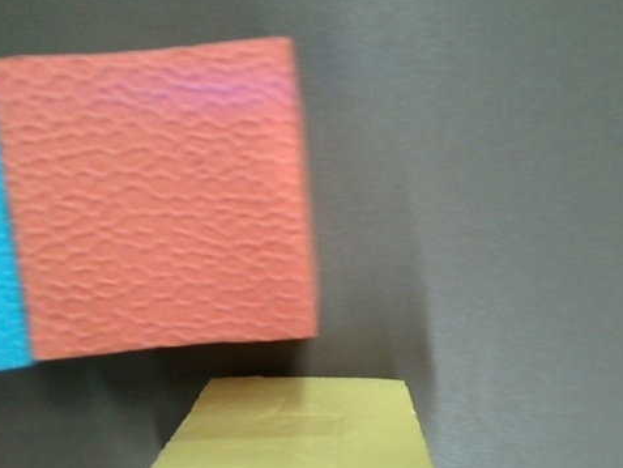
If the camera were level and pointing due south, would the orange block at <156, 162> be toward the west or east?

east

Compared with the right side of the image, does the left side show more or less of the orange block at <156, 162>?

more

